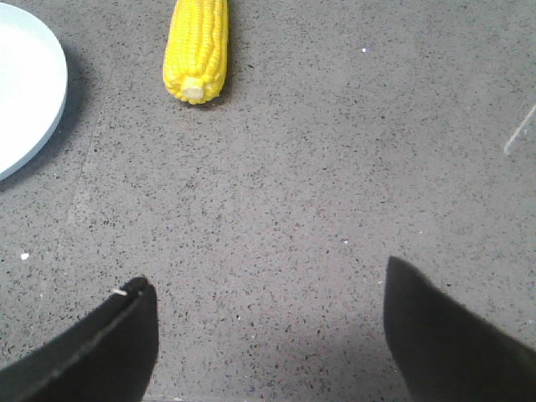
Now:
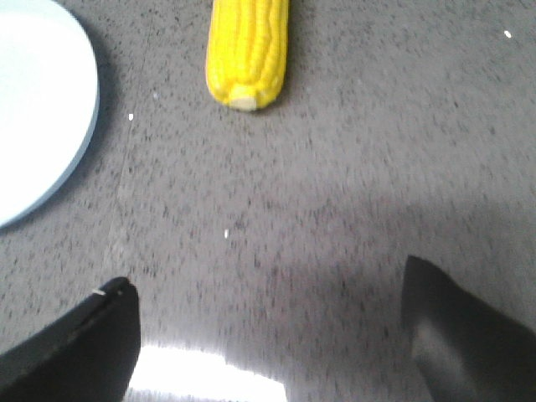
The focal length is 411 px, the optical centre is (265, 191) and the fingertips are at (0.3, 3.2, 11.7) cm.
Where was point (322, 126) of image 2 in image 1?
[256, 116]
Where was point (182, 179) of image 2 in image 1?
[140, 155]
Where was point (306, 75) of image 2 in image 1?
[243, 84]
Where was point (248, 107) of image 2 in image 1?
[197, 96]
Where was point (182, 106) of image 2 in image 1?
[142, 105]
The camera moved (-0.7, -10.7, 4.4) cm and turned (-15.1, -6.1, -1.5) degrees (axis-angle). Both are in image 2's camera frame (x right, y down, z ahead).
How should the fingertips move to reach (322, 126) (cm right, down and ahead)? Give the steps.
Same point in image 1: (256, 116)
Lens distortion: small
With the camera's turn undone = (256, 116) rotated by (15.1, 6.1, 1.5) degrees = (305, -5)
Parallax in y = -5 − 126 = -131 px
Pixels from centre = -5 − 191 = -196 px
Depth = (focal length × move down − pixels from centre × move ahead) ÷ parallax = (411 × (-10.7) − (-196) × 4.4) ÷ (-131) = (-4397.7 − (-862.4)) ÷ (-131) = -3535.3 ÷ (-131) = 27.0 cm
Right of the camera = (x − centre x) × depth ÷ focal length = (322 − 265) × 27.0 ÷ 411 = 3.7 cm
Down from the camera = (y − centre y) × depth ÷ focal length = (126 − 191) × 27.0 ÷ 411 = -4.3 cm
From the fingertips = (right, down, depth) − fingertips = (3.7, -4.3, 27.0) − (0.3, 3.2, 11.7) = (3.4, -7.5, 15.3) cm
Is that point where the fingertips would close? no
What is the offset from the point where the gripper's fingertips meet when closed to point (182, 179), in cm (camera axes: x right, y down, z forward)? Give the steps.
Same point in image 1: (140, 155)
Lens distortion: small
With the camera's turn undone = (140, 155) rotated by (15.1, 6.1, 1.5) degrees = (183, 40)
Parallax in y = 40 − 179 = -139 px
Pixels from centre = 40 − 191 = -151 px
Depth = (focal length × move down − pixels from centre × move ahead) ÷ parallax = (411 × (-10.7) − (-151) × 4.4) ÷ (-139) = (-4397.7 − (-664.4)) ÷ (-139) = -3733.3 ÷ (-139) = 26.9 cm
Right of the camera = (x − centre x) × depth ÷ focal length = (182 − 265) × 26.9 ÷ 411 = -5.4 cm
Down from the camera = (y − centre y) × depth ÷ focal length = (179 − 191) × 26.9 ÷ 411 = -0.8 cm
From the fingertips = (right, down, depth) − fingertips = (-5.4, -0.8, 26.9) − (0.3, 3.2, 11.7) = (-5.7, -4.0, 15.2) cm
Is that point where the fingertips would close? no
